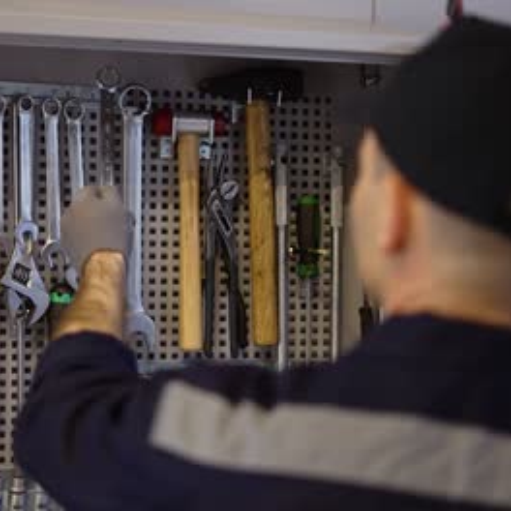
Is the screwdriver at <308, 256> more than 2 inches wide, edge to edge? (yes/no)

No.

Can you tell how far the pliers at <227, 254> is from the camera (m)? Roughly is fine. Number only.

2.06

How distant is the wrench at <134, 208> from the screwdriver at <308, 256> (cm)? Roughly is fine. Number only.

24

